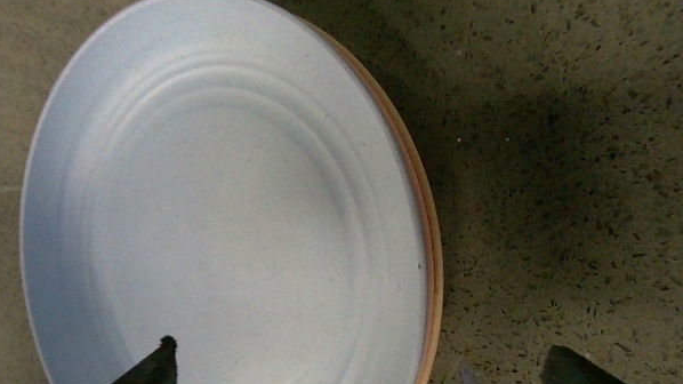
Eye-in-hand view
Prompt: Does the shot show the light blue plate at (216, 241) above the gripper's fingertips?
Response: Yes.

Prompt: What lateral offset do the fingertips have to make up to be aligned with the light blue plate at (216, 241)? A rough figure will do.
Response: Left 0.05 m.

